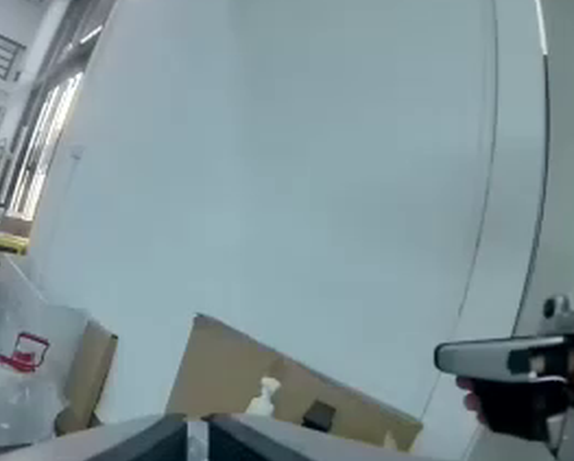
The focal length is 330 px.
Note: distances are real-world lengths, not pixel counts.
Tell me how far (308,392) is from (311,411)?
0.13 metres

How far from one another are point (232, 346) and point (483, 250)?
1.973 ft

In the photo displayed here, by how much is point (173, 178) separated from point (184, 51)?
0.64 meters

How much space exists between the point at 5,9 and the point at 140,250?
22.499ft

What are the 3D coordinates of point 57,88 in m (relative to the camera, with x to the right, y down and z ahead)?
(-2.786, -1.887, 3.333)

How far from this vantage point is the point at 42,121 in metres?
3.30

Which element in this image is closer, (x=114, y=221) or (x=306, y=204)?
(x=306, y=204)

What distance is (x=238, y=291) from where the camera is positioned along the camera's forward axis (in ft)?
2.85

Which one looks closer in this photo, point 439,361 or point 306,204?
point 439,361

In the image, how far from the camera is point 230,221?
94.4 centimetres

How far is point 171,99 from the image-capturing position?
1272 mm

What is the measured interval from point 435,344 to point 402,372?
82 mm

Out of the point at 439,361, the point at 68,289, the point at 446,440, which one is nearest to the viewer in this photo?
the point at 439,361

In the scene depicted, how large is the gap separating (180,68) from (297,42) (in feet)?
1.95

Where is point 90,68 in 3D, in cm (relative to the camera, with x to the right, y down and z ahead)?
(-134.4, -120.9, 196.3)

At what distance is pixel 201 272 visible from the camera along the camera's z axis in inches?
37.48

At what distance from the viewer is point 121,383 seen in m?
1.00

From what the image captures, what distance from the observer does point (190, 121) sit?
115.9 centimetres

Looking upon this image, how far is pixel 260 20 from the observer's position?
1.10m

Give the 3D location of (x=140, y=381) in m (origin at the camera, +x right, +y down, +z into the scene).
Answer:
(-0.466, 0.511, 0.959)

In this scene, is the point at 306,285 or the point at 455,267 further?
the point at 306,285

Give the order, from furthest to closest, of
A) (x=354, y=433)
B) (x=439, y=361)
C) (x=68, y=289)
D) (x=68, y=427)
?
(x=68, y=289) > (x=68, y=427) > (x=354, y=433) > (x=439, y=361)

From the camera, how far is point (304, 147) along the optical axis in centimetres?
88.1
